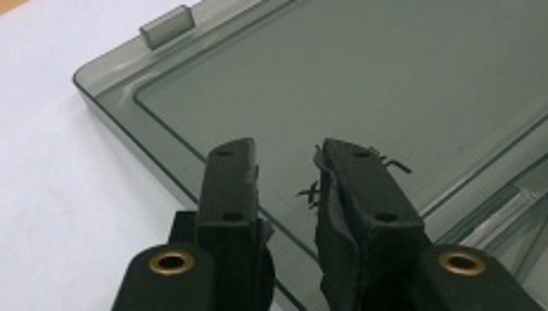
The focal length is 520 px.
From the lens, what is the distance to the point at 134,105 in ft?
0.579

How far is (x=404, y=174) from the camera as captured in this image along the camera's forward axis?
0.143 meters

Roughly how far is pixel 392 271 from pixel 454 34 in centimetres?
12.8

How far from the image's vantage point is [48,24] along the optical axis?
0.725ft

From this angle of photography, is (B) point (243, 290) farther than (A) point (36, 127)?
No

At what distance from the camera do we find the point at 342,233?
89 mm

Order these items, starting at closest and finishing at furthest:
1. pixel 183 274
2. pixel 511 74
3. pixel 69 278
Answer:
pixel 183 274
pixel 69 278
pixel 511 74

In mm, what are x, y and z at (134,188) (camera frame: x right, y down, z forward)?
(-44, 10, 159)

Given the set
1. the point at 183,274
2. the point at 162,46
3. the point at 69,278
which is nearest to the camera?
the point at 183,274

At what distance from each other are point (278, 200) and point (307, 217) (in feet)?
0.035

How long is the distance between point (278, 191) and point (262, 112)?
1.39 inches

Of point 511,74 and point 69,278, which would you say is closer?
point 69,278

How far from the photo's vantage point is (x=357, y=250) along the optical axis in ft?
0.272

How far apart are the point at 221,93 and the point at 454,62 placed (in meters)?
0.078

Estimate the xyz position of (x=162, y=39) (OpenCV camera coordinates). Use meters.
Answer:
(-0.041, -0.042, 0.192)

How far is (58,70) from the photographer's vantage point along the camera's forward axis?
20.1 cm

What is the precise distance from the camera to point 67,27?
21.8 centimetres

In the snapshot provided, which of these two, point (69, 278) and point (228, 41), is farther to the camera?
point (228, 41)

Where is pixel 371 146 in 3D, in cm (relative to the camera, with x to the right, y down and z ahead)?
(2.8, -0.2, 15.3)

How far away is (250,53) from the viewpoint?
18.9cm

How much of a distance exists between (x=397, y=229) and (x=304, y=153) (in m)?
0.077

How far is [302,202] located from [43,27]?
148 mm

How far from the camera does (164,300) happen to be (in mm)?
64
